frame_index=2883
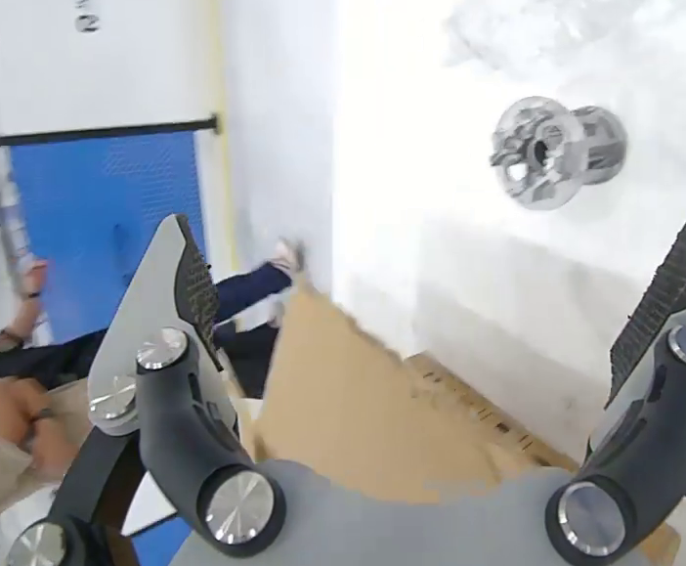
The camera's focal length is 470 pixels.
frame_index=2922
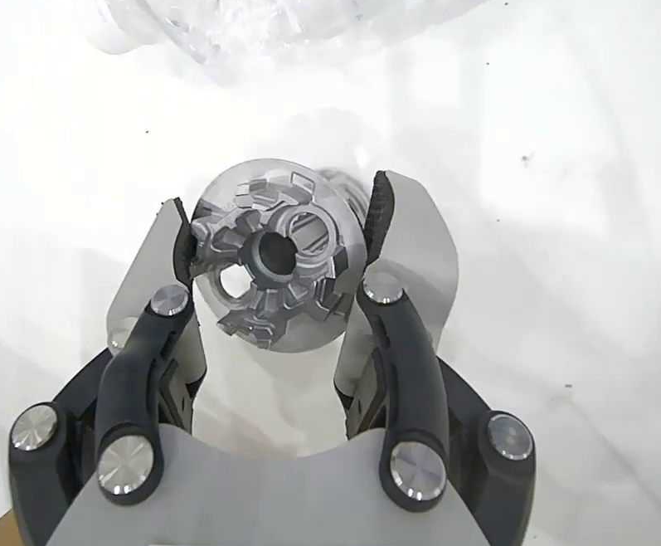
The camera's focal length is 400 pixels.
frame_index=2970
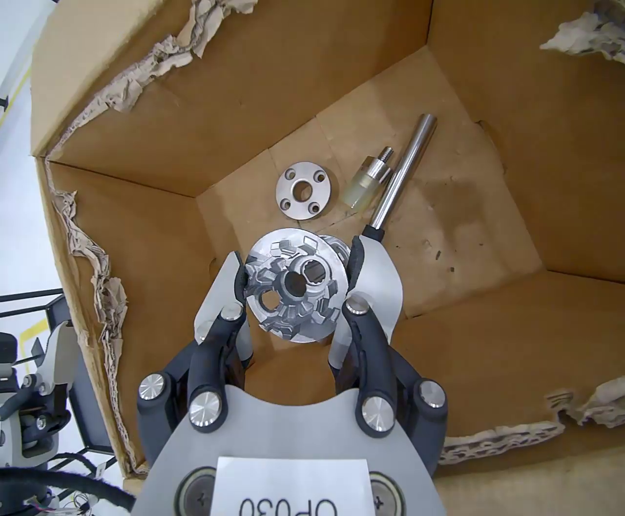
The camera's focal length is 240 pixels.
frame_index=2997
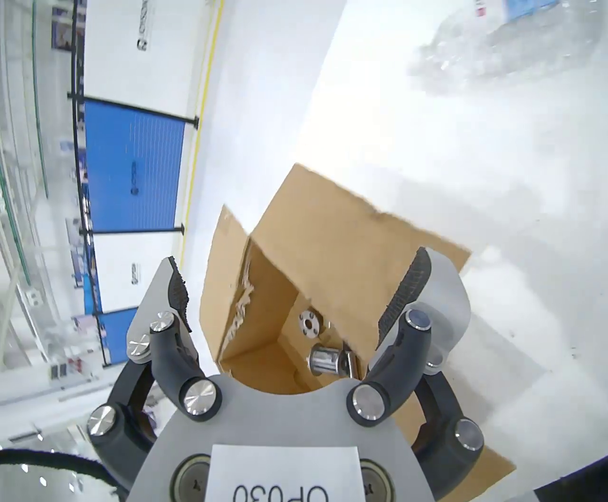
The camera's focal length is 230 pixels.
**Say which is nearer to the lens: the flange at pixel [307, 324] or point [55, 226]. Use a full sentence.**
When the flange at pixel [307, 324] and point [55, 226] are compared by distance to the camera, the closer is the flange at pixel [307, 324].

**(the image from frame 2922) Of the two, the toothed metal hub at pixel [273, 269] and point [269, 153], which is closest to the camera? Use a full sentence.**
Between the toothed metal hub at pixel [273, 269] and point [269, 153], the one closer to the camera is the toothed metal hub at pixel [273, 269].

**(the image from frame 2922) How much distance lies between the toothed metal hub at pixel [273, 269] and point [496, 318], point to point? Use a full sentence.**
Between the toothed metal hub at pixel [273, 269] and point [496, 318], the distance is 9 centimetres.

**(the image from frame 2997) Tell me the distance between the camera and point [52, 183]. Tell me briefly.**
The z-distance from the camera to point [52, 183] is 255 centimetres.

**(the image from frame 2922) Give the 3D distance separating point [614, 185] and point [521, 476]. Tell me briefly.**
The straight-line distance between point [614, 185] and point [521, 476] is 10 centimetres.

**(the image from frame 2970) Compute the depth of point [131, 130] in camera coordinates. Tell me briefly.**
Point [131, 130] appears at a camera distance of 17 centimetres.

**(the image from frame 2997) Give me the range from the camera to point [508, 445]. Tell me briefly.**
The depth of point [508, 445] is 21 centimetres.

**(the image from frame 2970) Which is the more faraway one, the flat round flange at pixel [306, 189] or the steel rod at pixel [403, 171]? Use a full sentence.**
For the flat round flange at pixel [306, 189] versus the steel rod at pixel [403, 171], the deeper object is the flat round flange.

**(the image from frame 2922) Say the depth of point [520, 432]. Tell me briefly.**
The depth of point [520, 432] is 8 centimetres.

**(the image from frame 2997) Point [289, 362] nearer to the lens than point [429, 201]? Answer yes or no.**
no

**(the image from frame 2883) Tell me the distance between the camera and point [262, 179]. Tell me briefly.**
The camera sees point [262, 179] at a depth of 248 centimetres.

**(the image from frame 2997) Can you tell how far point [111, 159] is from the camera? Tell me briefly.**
Point [111, 159] is at a depth of 231 centimetres.

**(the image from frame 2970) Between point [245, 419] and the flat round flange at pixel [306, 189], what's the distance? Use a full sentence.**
A string stretched from point [245, 419] to the flat round flange at pixel [306, 189] would measure 21 centimetres.

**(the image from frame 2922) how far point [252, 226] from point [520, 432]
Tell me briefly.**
From point [252, 226] to point [520, 432] it is 8 centimetres.

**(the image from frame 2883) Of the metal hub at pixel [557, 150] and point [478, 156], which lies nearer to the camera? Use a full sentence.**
Weighing the metal hub at pixel [557, 150] against point [478, 156] for camera distance, the nearer is the metal hub at pixel [557, 150].

